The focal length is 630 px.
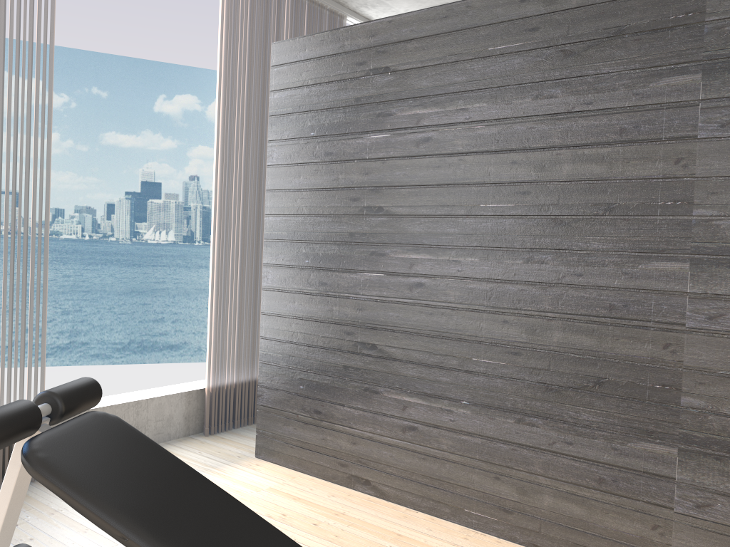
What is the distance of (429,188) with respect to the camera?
267 cm

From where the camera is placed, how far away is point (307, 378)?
308 cm

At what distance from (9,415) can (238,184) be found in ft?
8.44

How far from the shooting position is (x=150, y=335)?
3097 cm

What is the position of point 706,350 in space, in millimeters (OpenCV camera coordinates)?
(1107, 249, 2051)

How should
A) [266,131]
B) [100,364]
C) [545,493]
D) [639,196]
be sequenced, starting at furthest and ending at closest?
[100,364] > [266,131] > [545,493] > [639,196]

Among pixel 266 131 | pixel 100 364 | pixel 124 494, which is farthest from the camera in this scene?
pixel 100 364

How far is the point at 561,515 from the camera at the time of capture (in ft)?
7.66

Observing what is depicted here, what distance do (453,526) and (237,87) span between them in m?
2.64

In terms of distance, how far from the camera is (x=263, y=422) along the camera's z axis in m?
3.26

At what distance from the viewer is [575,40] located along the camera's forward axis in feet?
7.55

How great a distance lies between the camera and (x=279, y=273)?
126 inches

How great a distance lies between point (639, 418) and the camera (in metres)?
2.17

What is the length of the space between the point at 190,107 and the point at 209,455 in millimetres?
30365

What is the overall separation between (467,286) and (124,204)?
99.3 ft

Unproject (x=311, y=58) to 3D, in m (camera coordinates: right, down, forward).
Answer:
(-0.26, -1.05, 3.06)

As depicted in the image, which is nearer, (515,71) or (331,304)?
(515,71)

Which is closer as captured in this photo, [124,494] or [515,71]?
[124,494]

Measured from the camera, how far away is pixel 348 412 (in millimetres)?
2931

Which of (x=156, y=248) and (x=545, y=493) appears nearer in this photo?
(x=545, y=493)

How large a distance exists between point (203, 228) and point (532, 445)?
3073 cm

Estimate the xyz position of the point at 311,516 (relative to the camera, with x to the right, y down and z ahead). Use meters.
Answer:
(-0.22, 1.00, 2.60)

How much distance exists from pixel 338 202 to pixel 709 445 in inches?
70.0
